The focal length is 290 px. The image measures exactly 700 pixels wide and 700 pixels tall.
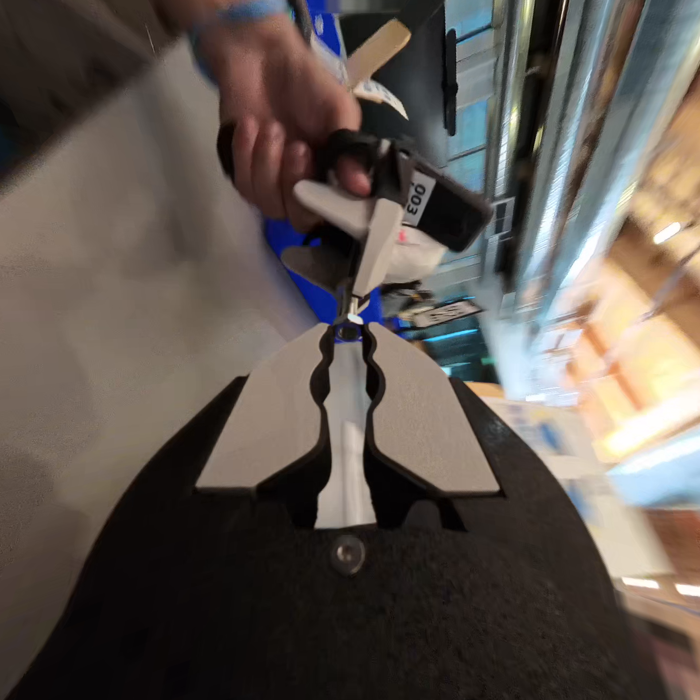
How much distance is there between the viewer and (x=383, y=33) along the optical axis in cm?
100.3

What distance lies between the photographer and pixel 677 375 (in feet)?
10.04

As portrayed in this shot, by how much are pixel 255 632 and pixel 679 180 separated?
13.882ft

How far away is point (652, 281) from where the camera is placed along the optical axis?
3.05 metres

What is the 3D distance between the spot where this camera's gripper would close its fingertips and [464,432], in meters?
0.08

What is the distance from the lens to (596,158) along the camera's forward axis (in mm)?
2681

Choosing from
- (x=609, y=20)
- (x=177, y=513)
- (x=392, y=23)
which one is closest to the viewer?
(x=177, y=513)

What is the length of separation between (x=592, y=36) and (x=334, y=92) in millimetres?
3707

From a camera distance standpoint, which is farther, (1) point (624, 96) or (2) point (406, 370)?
(1) point (624, 96)

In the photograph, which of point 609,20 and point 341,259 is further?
point 609,20

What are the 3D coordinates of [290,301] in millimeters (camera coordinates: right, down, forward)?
(-82, -67, 403)

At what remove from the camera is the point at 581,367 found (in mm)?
4508

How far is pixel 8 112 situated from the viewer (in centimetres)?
22.2

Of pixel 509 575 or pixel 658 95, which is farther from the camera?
pixel 658 95

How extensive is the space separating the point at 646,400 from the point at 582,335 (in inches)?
45.63

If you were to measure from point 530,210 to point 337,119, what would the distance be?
469.1 cm

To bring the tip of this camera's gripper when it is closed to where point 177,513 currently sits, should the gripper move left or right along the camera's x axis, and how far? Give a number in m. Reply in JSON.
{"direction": "left", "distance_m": 0.034}

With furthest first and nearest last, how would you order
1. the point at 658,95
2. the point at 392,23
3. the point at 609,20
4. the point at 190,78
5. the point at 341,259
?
the point at 609,20
the point at 658,95
the point at 392,23
the point at 190,78
the point at 341,259

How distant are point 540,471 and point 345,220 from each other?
13.5 cm

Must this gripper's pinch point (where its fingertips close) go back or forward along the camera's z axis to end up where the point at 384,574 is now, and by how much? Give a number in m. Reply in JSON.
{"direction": "back", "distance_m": 0.097}

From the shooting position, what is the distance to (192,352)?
20.1cm

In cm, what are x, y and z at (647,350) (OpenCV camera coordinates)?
(342.9, 0.6, 338.3)

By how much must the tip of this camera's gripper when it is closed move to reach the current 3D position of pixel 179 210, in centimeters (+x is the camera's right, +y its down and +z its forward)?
(-12.8, -9.6, 7.8)

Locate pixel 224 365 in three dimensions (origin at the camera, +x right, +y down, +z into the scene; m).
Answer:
(-0.099, 0.012, 0.232)

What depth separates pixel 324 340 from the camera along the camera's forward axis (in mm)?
114

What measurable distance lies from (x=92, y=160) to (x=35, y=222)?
0.194 feet

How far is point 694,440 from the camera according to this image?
2081 mm
